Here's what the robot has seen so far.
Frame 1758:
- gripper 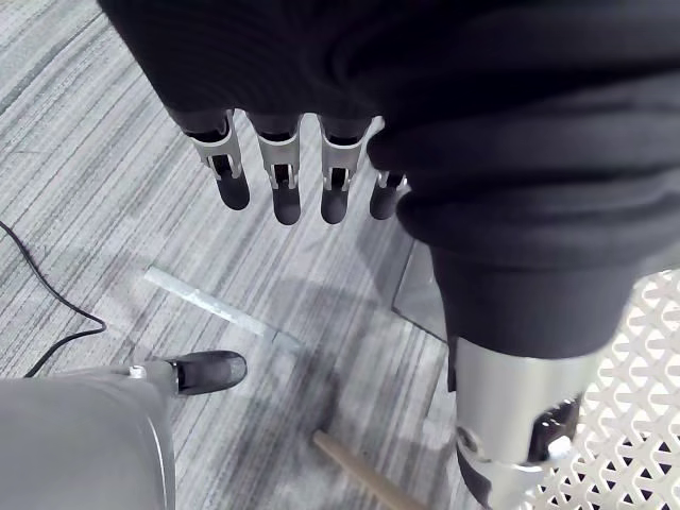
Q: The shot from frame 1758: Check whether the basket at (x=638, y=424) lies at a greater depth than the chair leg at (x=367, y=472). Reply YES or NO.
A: NO
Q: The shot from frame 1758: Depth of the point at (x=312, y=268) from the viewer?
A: Estimated at 630 mm.
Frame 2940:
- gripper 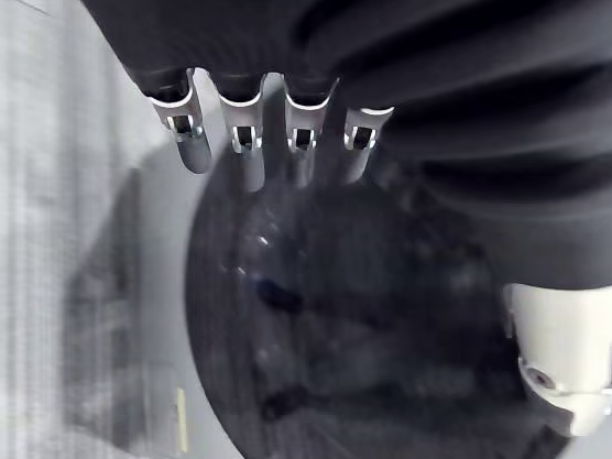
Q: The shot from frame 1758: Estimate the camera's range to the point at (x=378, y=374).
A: Approximately 627 mm.
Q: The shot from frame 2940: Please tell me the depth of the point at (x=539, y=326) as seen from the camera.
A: Approximately 162 mm.
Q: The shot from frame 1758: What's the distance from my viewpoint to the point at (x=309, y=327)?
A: Roughly 604 mm.
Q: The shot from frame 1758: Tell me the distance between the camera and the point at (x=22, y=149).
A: The camera is 523 mm from the point at (x=22, y=149).
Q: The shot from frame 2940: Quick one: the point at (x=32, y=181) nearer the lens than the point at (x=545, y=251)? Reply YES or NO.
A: NO
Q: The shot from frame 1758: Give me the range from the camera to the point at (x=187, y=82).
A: The camera is 73 mm from the point at (x=187, y=82).
